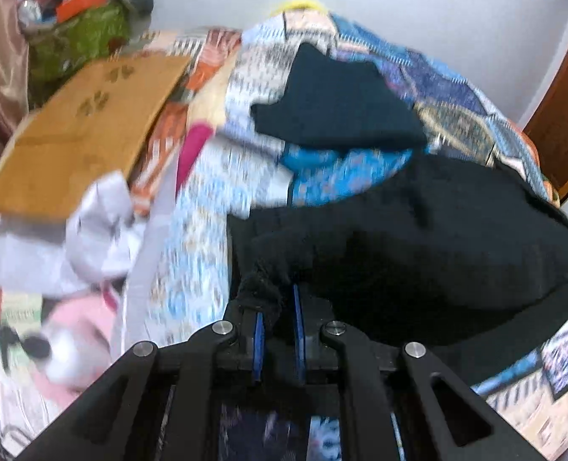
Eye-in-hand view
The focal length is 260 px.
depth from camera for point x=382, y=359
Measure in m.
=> around 0.068 meters
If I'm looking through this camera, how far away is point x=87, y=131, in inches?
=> around 12.6 inches
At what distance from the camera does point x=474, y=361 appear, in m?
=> around 0.130 meters
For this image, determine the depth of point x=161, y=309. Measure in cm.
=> around 18.5 centimeters
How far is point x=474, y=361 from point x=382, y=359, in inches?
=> around 5.3 inches
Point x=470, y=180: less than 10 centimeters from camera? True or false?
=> false
